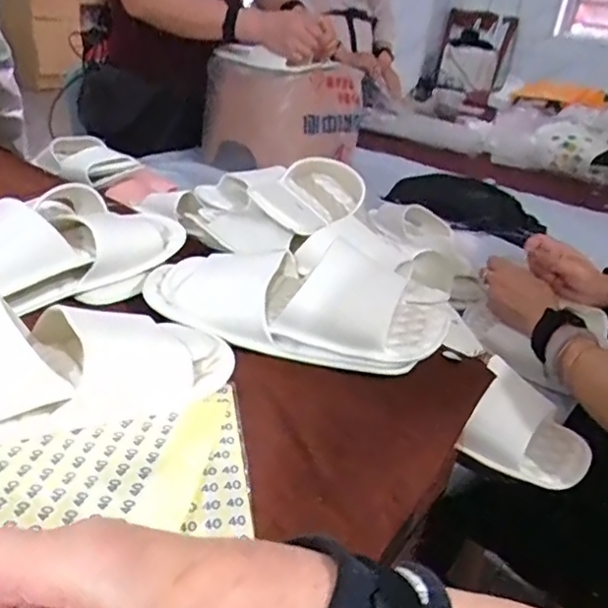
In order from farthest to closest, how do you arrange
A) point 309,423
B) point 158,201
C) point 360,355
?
point 158,201
point 360,355
point 309,423

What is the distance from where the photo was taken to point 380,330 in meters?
0.50

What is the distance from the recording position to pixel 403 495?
415mm

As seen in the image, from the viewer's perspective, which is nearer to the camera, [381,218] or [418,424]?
[418,424]

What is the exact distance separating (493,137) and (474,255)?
3.405ft

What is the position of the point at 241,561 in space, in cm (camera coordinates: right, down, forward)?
(-2.4, 9.8, 23.0)

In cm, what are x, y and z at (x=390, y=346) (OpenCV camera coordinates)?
(7.0, 3.5, 49.3)

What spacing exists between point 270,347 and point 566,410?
390 millimetres

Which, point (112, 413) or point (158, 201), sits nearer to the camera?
point (112, 413)

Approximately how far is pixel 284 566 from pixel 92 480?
0.581 feet

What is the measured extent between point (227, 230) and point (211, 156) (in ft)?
2.90

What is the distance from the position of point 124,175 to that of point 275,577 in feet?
2.89

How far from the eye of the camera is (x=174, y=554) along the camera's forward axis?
0.22 meters

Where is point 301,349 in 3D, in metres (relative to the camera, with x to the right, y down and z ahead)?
(-0.002, 0.038, 0.505)

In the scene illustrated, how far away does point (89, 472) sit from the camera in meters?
0.37

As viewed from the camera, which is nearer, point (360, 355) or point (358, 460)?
point (358, 460)

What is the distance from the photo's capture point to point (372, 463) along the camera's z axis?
422 millimetres

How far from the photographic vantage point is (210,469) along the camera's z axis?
0.38 meters

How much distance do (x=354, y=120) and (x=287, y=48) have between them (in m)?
0.31

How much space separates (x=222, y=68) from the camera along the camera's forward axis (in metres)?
1.26

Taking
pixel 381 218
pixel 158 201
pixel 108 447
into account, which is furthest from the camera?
pixel 381 218

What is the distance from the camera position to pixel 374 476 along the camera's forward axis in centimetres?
41.5

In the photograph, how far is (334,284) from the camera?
0.52 m
